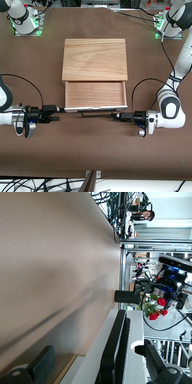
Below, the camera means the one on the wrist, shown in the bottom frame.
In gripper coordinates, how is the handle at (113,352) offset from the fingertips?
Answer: Right 0.013 m; down 0.002 m; back 0.005 m
